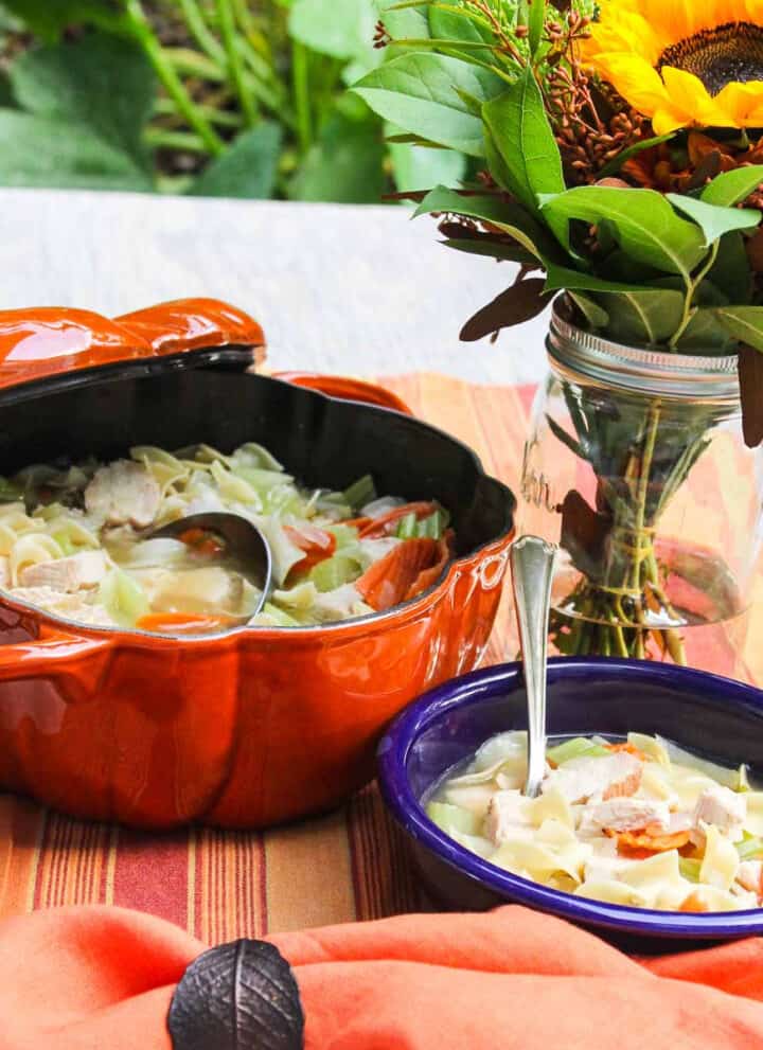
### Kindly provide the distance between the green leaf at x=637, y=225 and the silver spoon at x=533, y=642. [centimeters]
Approximately 19.0 cm.

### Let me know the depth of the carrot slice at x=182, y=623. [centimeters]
Approximately 103.4 cm.

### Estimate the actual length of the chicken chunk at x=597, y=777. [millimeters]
Approximately 43 mm.

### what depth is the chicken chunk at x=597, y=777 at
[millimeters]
Approximately 973 mm.

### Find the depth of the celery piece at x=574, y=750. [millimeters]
Approximately 1009 mm.

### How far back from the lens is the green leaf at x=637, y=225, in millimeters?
Approximately 950 mm.

